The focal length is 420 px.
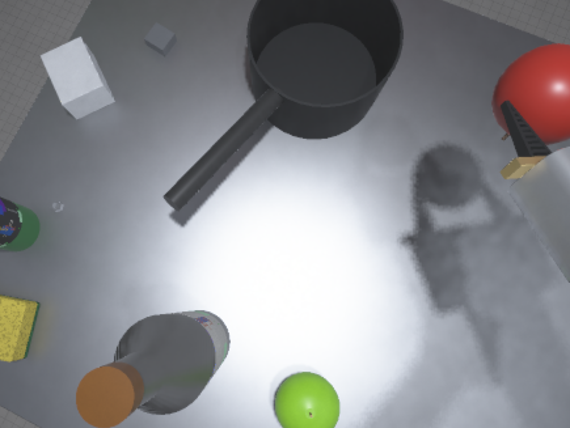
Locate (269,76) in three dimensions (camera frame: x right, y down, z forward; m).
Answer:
(-0.023, -0.180, 0.562)

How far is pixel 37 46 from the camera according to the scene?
1229 millimetres

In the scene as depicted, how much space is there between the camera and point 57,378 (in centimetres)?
47.1

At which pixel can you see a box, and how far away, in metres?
[77, 77], 0.508 metres

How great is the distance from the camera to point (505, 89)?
28.2 centimetres

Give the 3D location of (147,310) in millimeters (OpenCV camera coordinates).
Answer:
(-171, 120, 494)

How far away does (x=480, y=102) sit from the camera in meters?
0.571

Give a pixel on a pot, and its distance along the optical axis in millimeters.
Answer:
(311, 59), 570 millimeters

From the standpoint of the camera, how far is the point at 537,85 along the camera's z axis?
0.266 meters

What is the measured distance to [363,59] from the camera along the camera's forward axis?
57.3 cm

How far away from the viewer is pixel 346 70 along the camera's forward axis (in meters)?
0.568

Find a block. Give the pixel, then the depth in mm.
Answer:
(160, 39), 554 mm

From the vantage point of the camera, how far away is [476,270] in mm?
525
